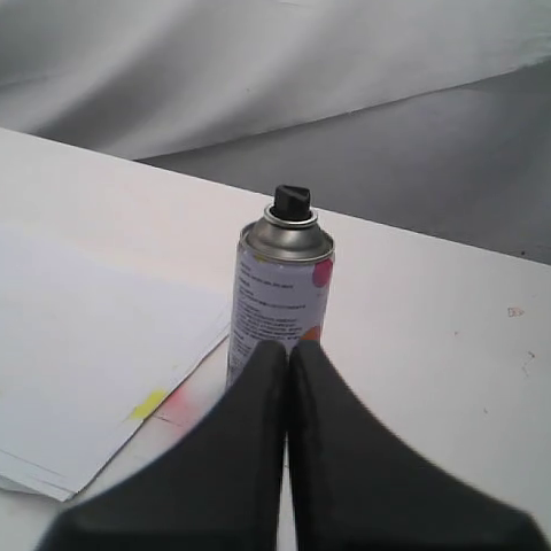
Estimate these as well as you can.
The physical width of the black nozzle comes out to 2.1cm.
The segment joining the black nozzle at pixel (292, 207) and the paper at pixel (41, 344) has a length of 23.0cm.
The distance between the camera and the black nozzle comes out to 32.1cm.
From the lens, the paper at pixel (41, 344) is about 42.3cm away.
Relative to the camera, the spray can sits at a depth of 31.9cm.
